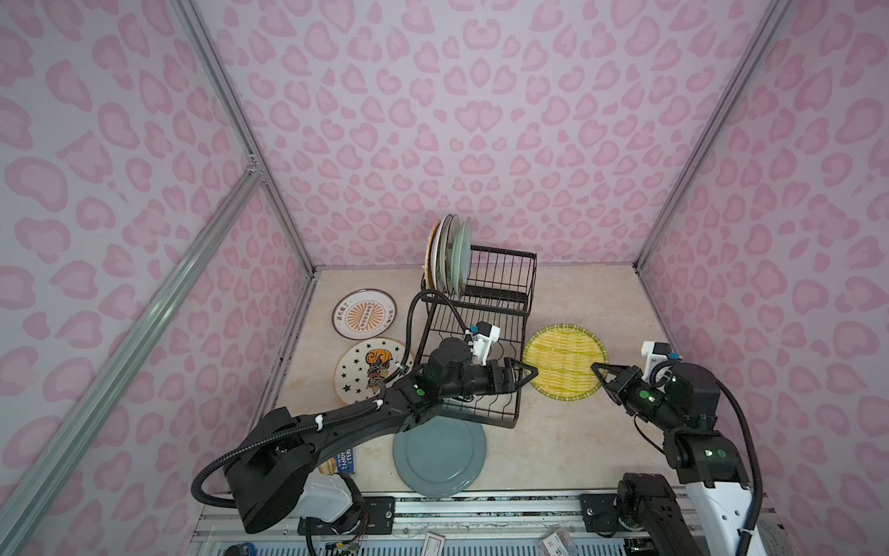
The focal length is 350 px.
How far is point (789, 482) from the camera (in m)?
0.724
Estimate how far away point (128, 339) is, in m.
0.578
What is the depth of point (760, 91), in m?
0.775
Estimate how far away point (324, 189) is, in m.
1.030
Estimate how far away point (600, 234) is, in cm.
117.0
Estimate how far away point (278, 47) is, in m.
0.770
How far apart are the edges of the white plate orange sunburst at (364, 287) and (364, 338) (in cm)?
16.7
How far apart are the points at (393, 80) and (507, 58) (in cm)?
27.1
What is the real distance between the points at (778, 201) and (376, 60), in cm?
93.8
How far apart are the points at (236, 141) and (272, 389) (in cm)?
66.5
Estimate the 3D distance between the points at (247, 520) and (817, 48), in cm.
120.7
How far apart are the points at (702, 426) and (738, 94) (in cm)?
77.3
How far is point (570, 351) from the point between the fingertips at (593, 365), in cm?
5.9
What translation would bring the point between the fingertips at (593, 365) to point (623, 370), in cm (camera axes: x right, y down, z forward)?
3.2, -0.3, -6.5
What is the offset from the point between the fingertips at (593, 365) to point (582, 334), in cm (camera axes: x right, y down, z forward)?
-1.0, -6.1, 4.0
